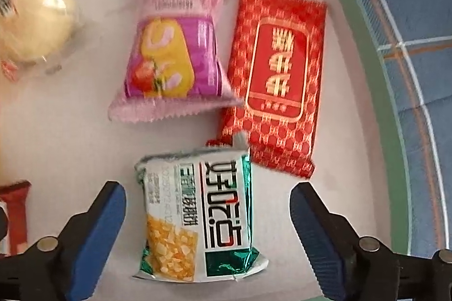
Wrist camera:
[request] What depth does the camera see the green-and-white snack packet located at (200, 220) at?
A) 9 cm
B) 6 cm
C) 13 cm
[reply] C
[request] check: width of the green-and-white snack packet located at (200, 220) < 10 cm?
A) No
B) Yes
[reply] B
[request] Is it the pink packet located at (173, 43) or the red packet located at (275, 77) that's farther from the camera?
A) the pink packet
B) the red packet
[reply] B
